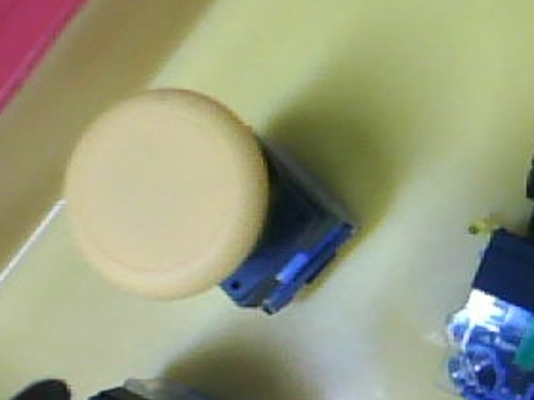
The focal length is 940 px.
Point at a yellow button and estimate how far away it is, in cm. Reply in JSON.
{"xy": [166, 174], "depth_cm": 16.6}
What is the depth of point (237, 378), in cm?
24.1
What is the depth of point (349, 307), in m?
0.236
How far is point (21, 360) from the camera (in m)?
0.253
